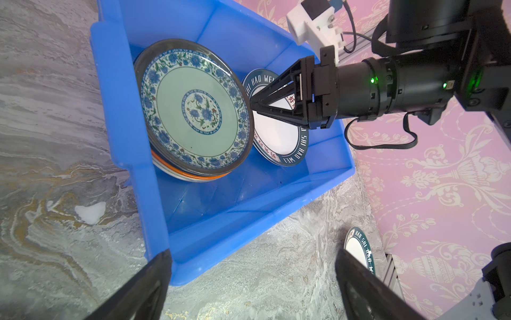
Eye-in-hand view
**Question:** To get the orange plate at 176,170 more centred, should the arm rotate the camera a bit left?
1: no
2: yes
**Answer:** 2

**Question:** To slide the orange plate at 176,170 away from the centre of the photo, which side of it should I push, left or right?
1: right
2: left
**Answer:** 1

